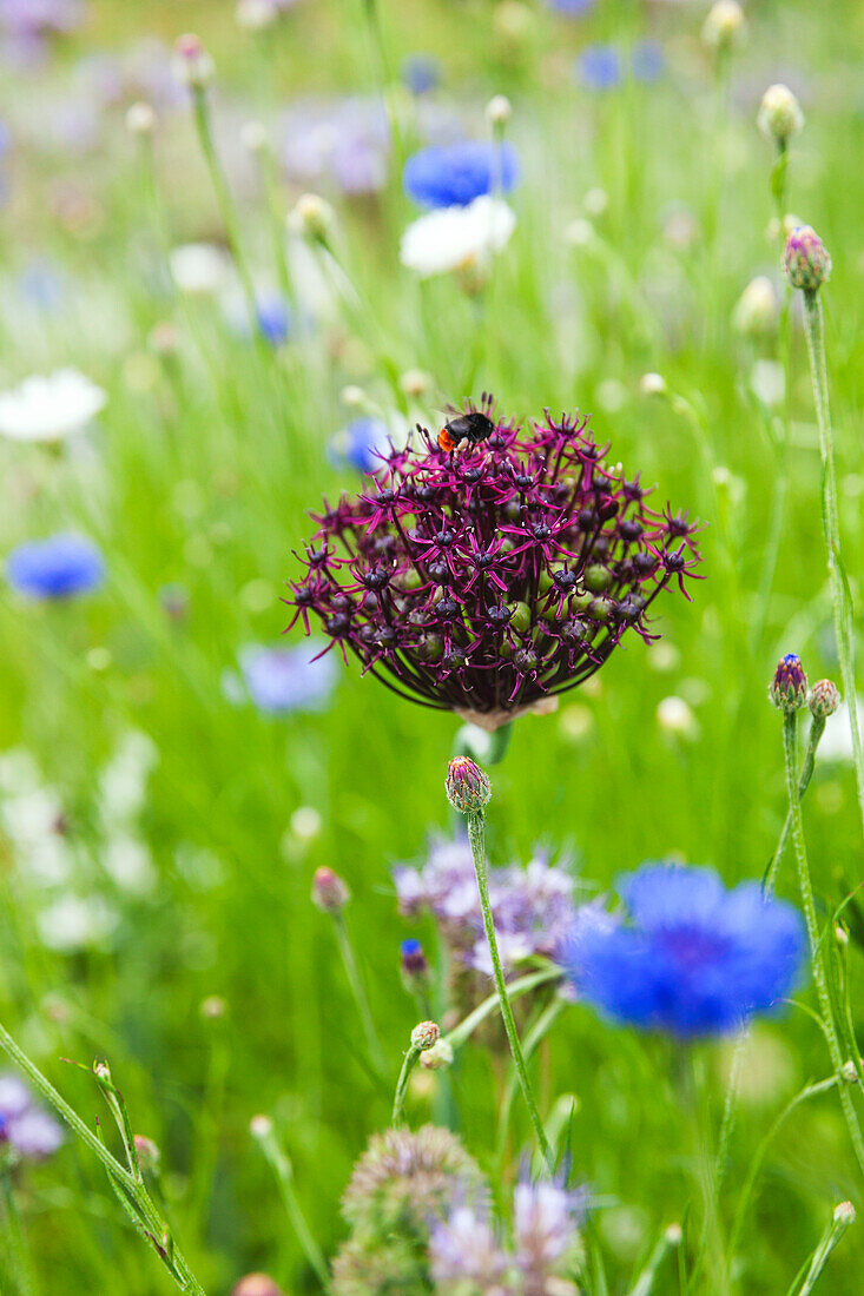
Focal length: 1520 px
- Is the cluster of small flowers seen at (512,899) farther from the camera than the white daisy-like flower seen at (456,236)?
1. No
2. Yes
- 1
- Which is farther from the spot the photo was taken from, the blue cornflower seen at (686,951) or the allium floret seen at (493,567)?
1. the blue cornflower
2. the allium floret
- 2
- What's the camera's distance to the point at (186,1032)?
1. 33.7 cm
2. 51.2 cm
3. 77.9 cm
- 2
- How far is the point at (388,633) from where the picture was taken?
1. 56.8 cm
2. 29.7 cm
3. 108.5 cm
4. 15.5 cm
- 2
